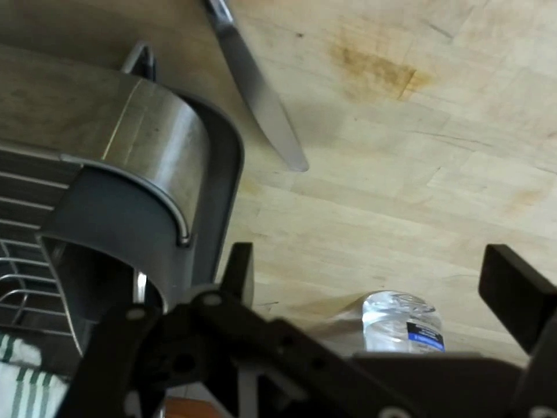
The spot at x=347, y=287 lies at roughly forty-nine centimetres from the camera.
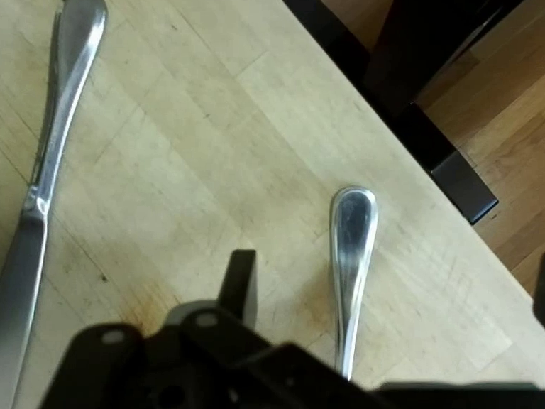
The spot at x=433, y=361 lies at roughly twenty-six centimetres from the camera.
